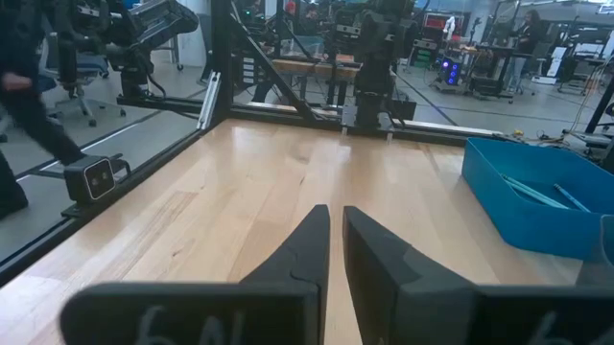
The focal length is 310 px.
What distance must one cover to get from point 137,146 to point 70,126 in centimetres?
110.4

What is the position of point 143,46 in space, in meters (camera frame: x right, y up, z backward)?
(-0.403, 0.306, -0.762)

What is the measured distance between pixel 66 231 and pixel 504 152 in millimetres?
680

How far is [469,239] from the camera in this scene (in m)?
0.397

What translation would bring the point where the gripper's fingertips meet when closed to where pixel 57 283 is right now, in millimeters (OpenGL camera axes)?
(-232, -82, -164)

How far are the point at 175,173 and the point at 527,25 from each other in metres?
5.386

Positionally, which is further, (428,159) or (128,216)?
(428,159)

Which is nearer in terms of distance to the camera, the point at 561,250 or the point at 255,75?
the point at 561,250

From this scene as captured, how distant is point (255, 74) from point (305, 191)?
1.454 ft

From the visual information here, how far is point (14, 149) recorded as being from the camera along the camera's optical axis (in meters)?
2.451

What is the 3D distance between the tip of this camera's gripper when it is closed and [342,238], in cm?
1.8

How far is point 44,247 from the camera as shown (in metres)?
0.312

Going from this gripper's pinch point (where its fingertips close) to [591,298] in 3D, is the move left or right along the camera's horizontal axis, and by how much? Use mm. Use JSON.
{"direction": "right", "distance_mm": 21}

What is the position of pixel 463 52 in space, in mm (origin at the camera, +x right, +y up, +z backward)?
(2348, 1760, -4594)

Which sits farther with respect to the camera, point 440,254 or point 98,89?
point 98,89

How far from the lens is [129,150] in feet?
7.576

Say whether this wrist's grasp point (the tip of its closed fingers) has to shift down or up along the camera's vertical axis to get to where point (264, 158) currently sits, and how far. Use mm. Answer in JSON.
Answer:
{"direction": "up", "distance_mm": 40}

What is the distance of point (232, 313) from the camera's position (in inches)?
1.39

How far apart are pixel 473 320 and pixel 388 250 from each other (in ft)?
0.114

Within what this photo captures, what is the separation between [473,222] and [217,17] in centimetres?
65.0

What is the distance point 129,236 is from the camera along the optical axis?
1.114ft

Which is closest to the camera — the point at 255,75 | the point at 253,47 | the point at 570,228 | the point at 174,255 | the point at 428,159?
the point at 174,255

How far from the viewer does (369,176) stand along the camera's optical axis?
54.3 centimetres

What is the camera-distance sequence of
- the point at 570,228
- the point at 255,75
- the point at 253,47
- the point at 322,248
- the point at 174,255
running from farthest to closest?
the point at 255,75 → the point at 253,47 → the point at 570,228 → the point at 174,255 → the point at 322,248

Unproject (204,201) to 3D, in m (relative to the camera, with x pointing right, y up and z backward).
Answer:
(-0.137, -0.043, -0.419)

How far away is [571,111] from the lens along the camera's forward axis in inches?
172.14

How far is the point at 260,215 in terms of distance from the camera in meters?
0.402
